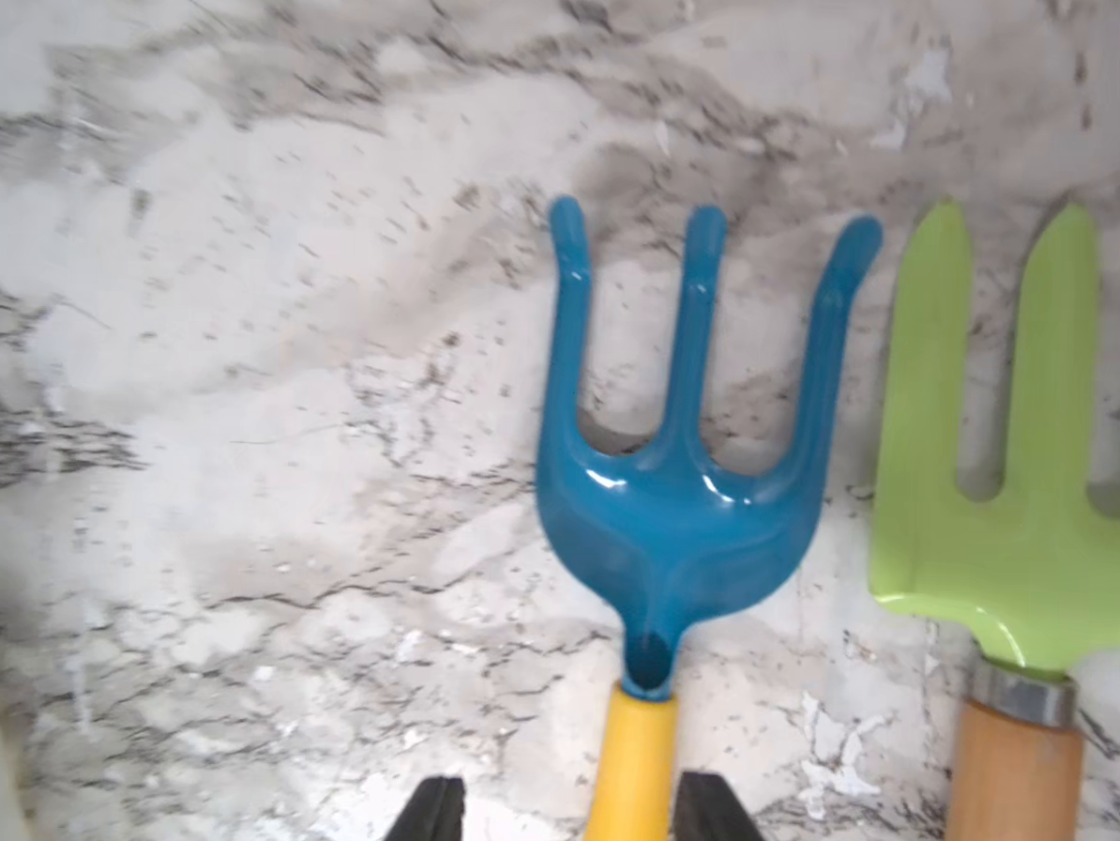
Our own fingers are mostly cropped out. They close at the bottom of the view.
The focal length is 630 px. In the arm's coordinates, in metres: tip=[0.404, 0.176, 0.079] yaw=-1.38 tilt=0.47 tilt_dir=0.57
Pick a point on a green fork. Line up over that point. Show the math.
Green fork: at (1050, 525)
Where the gripper would land: (606, 655)
Offset right in the image ≈ 0.098 m
Offset up in the image ≈ 0.037 m
Image right, in the arm's axes = (cos(yaw), sin(yaw)) = (cos(-1.38), sin(-1.38)) = (0.190, -0.982)
Image up, in the arm's axes = (-sin(yaw), cos(yaw)) = (0.982, 0.190)
Move = offset right × image right + offset up × image up = 0.098 × (0.190, -0.982) + 0.037 × (0.982, 0.190) = (0.055, -0.089) m
Goal = tip + move = (0.404, 0.176) + (0.055, -0.089) = (0.459, 0.087) m
Distance to move = √(0.055² + (-0.089)²) = 0.105 m
Already lined up (within 0.02 m)? 0.105 ≥ 0.02, so no
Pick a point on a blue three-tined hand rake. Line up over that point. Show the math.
Blue three-tined hand rake: at (683, 504)
Where the gripper would land: (606, 655)
Offset right in the image ≈ 0.020 m
Offset up in the image ≈ 0.039 m
Image right, in the arm's axes = (cos(yaw), sin(yaw)) = (cos(-1.38), sin(-1.38)) = (0.190, -0.982)
Image up, in the arm's axes = (-sin(yaw), cos(yaw)) = (0.982, 0.190)
Move = offset right × image right + offset up × image up = 0.020 × (0.190, -0.982) + 0.039 × (0.982, 0.190) = (0.042, -0.012) m
Goal = tip + move = (0.404, 0.176) + (0.042, -0.012) = (0.446, 0.164) m
Distance to move = √(0.042² + (-0.012)²) = 0.044 m
Already lined up (within 0.02 m)? 0.044 ≥ 0.02, so no
